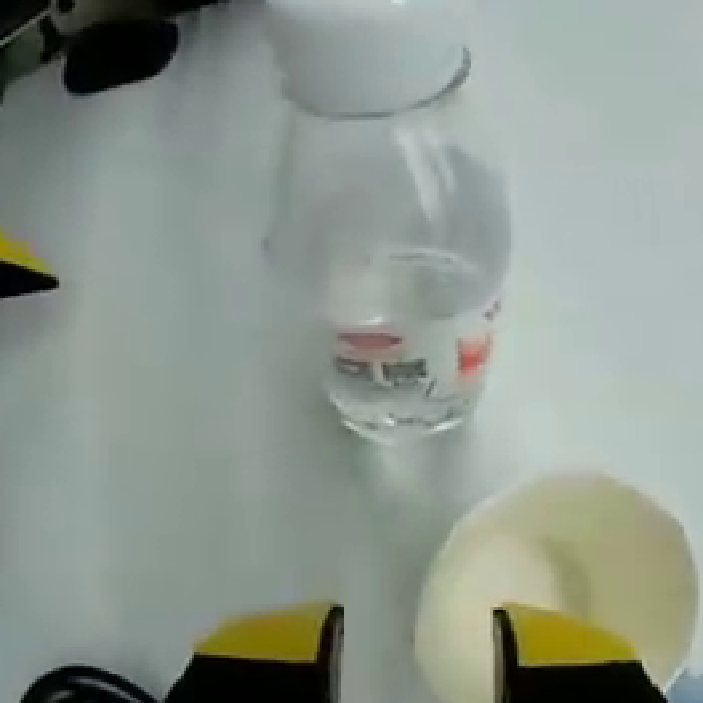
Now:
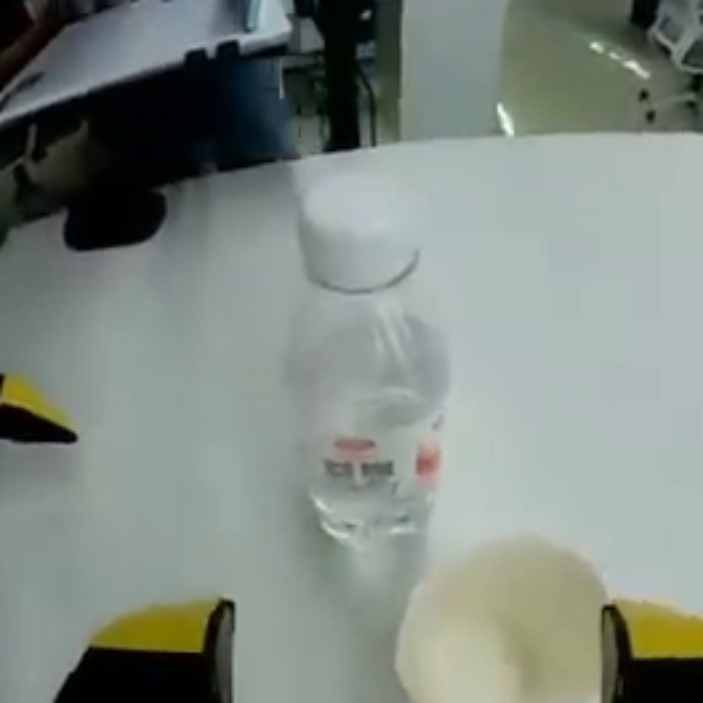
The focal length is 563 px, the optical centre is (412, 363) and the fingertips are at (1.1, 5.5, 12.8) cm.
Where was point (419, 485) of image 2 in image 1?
[462, 383]
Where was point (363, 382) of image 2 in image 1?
[390, 236]
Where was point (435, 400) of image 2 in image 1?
[490, 276]
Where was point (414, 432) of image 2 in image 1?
[454, 328]
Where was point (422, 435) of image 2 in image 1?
[466, 329]
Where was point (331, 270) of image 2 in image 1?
[333, 80]
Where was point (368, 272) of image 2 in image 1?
[393, 84]
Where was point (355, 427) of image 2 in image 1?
[381, 300]
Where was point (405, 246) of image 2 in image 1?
[447, 44]
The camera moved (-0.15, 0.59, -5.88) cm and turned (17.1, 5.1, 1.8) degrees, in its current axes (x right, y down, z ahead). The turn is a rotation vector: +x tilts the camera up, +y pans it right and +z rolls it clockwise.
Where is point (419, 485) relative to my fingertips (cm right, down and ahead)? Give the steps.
Match in image 1: (462, 383)
Lens distortion: small
Corrected for the turn = (462, 383) rotated by (-17.1, -5.1, -1.8) degrees = (416, 557)
Parallax in y = 557 - 485 = 72 px
Pixels from centre = 557 - 363 = 194 px
Depth = (focal length * move down - pixels from centre * move ahead) / parallax = (563 * 0.59 - 194 * (-5.88)) / 72 = (332.17 - (-1140.72)) / 72 = 1472.89 / 72 = 20.5 cm
Right of the camera = (x - centre x) * depth / focal length = (419 - 412) * 20.5 / 563 = 0.3 cm
Down from the camera = (y - centre y) * depth / focal length = (485 - 363) * 20.5 / 563 = 4.4 cm
Offset = (right, down, depth) - fingertips = (0.3, 4.4, 20.5) - (1.1, 5.5, 12.8) = (-0.8, -1.1, 7.7) cm
Between the fingers? no
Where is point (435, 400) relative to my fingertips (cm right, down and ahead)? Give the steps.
Match in image 1: (490, 276)
Lens distortion: small
Corrected for the turn = (490, 276) rotated by (-17.1, -5.1, -1.8) degrees = (439, 444)
Parallax in y = 444 - 400 = 44 px
Pixels from centre = 444 - 363 = 81 px
Depth = (focal length * move down - pixels from centre * move ahead) / parallax = (563 * 0.59 - 81 * (-5.88)) / 44 = (332.17 - (-476.28)) / 44 = 808.45 / 44 = 18.4 cm
Right of the camera = (x - centre x) * depth / focal length = (435 - 412) * 18.4 / 563 = 0.8 cm
Down from the camera = (y - centre y) * depth / focal length = (400 - 363) * 18.4 / 563 = 1.2 cm
Offset = (right, down, depth) - fingertips = (0.8, 1.2, 18.4) - (1.1, 5.5, 12.8) = (-0.3, -4.3, 5.6) cm
Between the fingers? no
